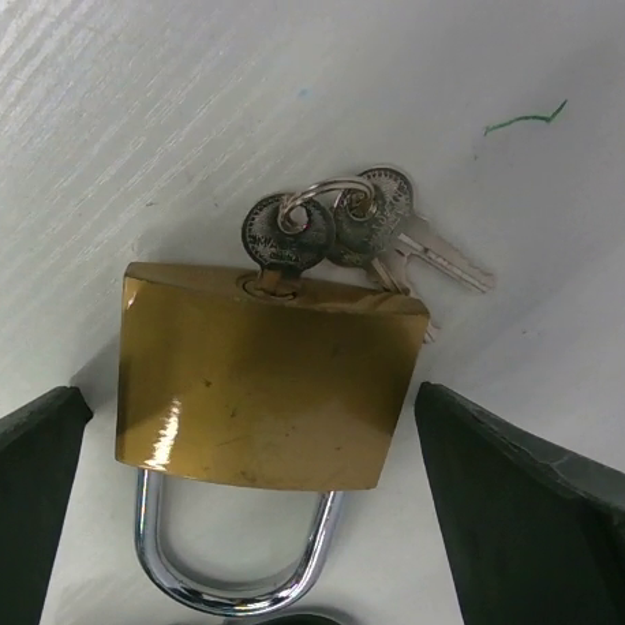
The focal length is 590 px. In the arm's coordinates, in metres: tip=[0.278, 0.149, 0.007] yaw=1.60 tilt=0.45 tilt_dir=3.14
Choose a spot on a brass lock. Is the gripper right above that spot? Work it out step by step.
Brass lock: at (264, 378)
Where the gripper would land: (248, 395)
Offset right in the image ≈ 0.003 m
Offset up in the image ≈ 0.012 m
Image right, in the arm's axes = (cos(yaw), sin(yaw)) = (cos(1.60), sin(1.60)) = (-0.029, 1.000)
Image up, in the arm's axes = (-sin(yaw), cos(yaw)) = (-1.000, -0.029)
Move = offset right · image right + offset up · image up = 0.003 · (-0.029, 1.000) + 0.012 · (-1.000, -0.029) = (-0.012, 0.003) m
New position = tip + move = (0.278, 0.149) + (-0.012, 0.003) = (0.266, 0.152) m
Length of the move = √((-0.012)² + 0.003²) = 0.012 m
Lined up (within 0.02 m)? 0.012 < 0.02, so yes
